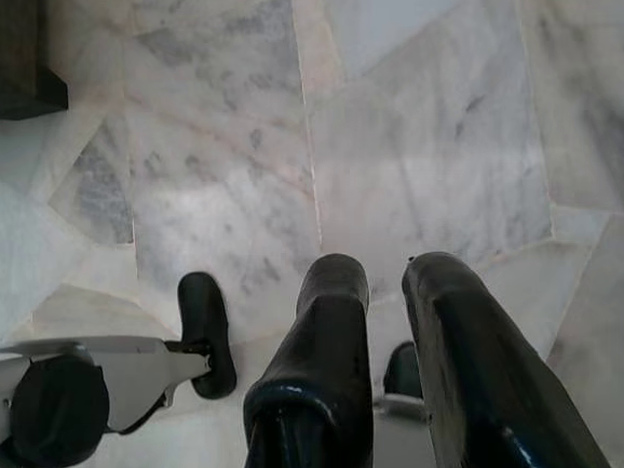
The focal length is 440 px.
Point (300, 253) is at a depth of 0.642 metres.
Between point (182, 352) and point (292, 137), the one closer to the camera is point (182, 352).
Of point (97, 360) and point (233, 415), the one sitting further away is point (233, 415).
